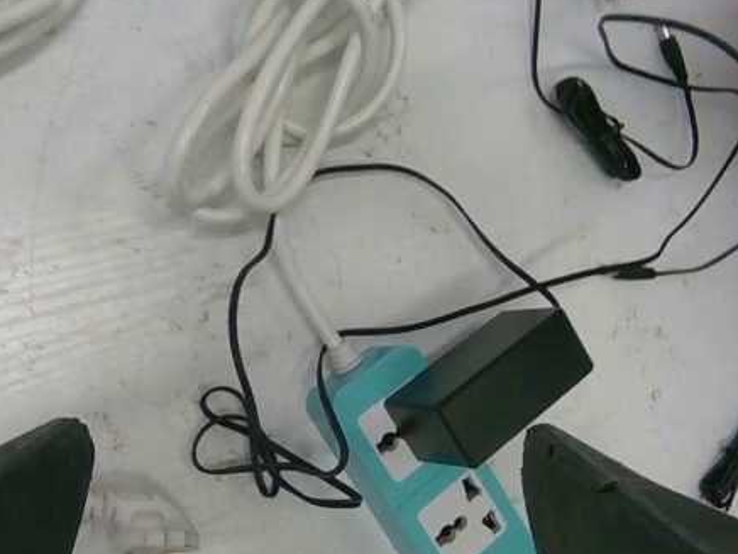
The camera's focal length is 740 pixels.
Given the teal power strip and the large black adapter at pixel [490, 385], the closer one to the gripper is the large black adapter.
